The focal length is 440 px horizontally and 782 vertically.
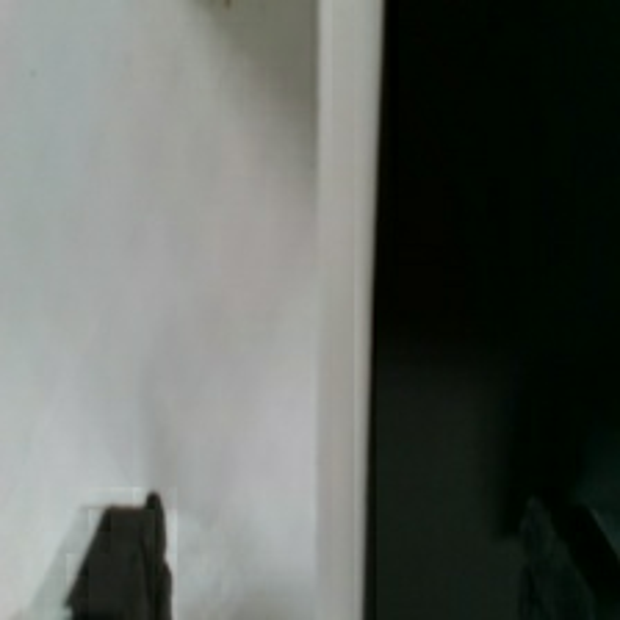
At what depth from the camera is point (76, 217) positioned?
8.6 centimetres

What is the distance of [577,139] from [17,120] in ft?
0.33

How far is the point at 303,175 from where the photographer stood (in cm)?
8.0

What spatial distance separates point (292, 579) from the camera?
0.10 meters

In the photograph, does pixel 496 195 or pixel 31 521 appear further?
pixel 31 521

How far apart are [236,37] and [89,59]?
2.8 cm

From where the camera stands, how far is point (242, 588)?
0.10 m

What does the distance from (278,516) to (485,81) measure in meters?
0.06

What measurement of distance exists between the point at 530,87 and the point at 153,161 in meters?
0.07

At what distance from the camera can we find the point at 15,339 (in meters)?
0.09

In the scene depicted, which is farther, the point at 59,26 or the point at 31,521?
the point at 31,521

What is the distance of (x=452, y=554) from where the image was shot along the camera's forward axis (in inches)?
3.62

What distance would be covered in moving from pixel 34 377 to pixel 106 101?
1.55 inches

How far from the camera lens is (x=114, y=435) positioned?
9.5 cm

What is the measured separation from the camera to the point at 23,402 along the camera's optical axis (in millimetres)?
96

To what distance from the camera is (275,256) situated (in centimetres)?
8.4

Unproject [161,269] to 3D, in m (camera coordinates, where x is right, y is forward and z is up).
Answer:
(-0.030, 0.086, 0.004)

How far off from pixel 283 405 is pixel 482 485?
4.1 cm

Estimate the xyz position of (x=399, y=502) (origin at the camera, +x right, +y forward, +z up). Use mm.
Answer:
(18, 91, -23)

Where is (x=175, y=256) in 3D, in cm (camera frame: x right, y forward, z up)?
(-2.7, 8.6, 0.5)
